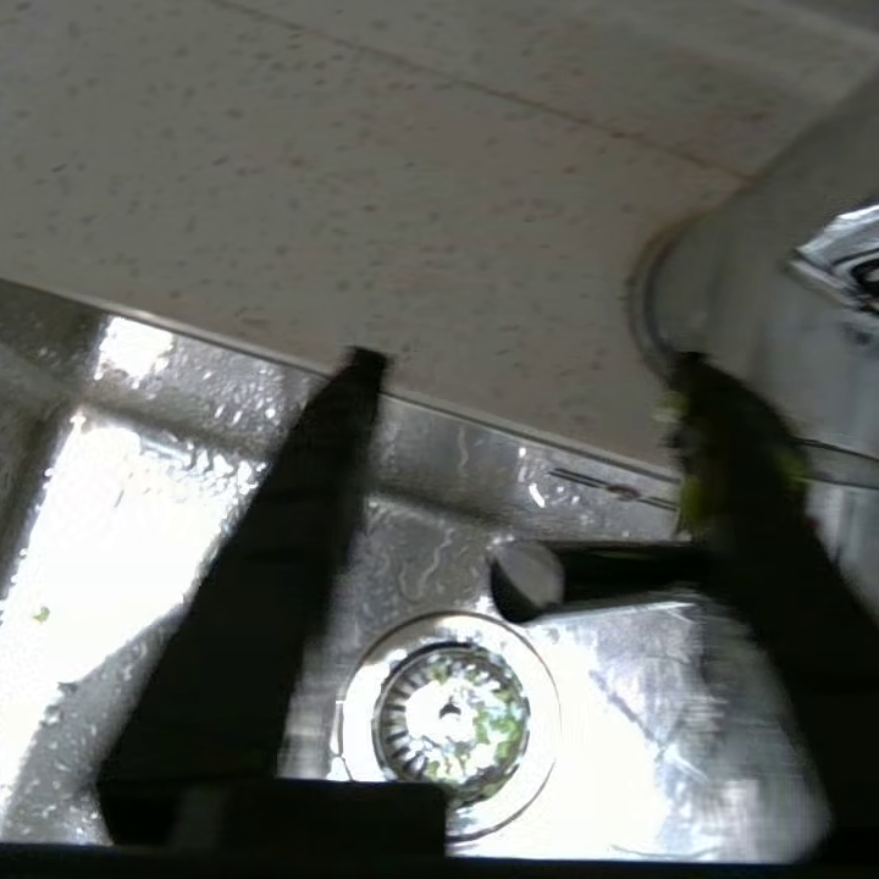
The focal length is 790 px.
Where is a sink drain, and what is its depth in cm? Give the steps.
Position in the image: (447, 722)
Edge pixels: (363, 663), (548, 772)
Span in pixels = sqrt((548 - 363)**2 + (772 - 663)**2) = 215 px
True span ~ 10.8 cm
Distance from the camera = focal length * true span / span in pixels = 790 * 10.8 / 215 = 39.7 cm
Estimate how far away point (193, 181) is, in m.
0.193
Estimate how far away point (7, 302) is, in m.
0.213
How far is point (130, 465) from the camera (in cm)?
37.9
